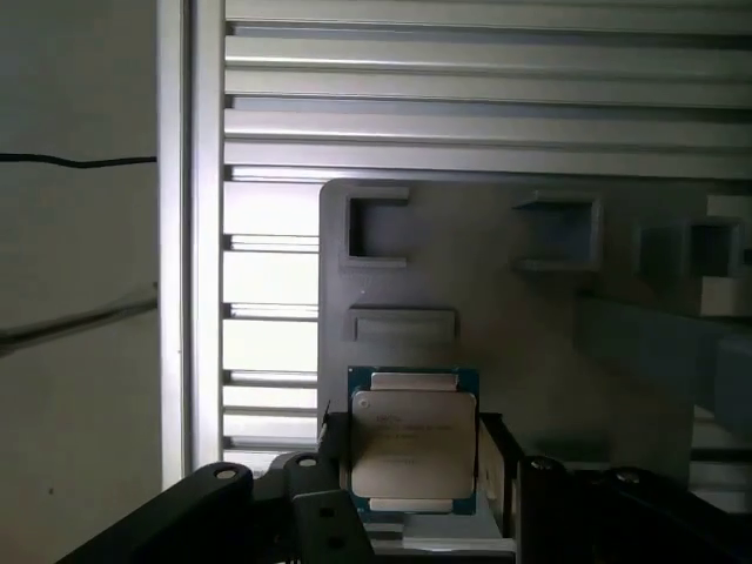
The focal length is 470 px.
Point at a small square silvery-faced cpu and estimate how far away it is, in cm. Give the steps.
Pixel: (414, 416)
Opposite edges: (411, 512), (413, 369)
Size in pixels = √((413 − 411)² + (512 − 369)²) = 143 px
Physical size ≈ 4.9 cm
Distance from the camera = focal length × physical size ÷ size in pixels = 470 × 4.9 ÷ 143 = 16.1 cm
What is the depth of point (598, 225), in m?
0.220
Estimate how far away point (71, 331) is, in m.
1.113
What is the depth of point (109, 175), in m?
1.090
